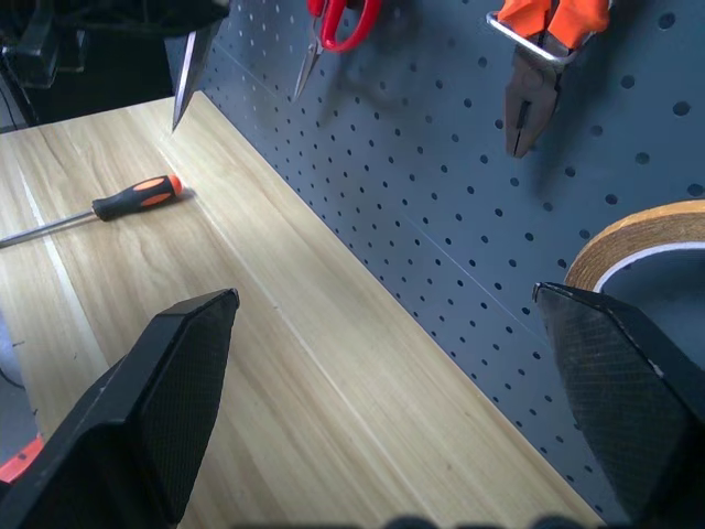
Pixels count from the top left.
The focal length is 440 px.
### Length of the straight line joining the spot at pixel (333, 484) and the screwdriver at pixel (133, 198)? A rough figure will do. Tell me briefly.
Close to 33 centimeters.

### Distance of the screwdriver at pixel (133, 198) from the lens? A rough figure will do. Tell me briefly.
Close to 44 centimeters.

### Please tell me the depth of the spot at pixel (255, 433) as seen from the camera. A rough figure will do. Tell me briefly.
31 centimeters, roughly.

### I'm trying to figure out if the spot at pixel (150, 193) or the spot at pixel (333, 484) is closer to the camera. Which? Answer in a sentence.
The spot at pixel (333, 484) is closer to the camera.

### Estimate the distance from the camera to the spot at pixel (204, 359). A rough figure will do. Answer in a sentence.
It's roughly 8 centimeters from the lens.

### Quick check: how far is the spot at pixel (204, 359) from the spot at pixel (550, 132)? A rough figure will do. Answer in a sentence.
They're about 21 centimeters apart.

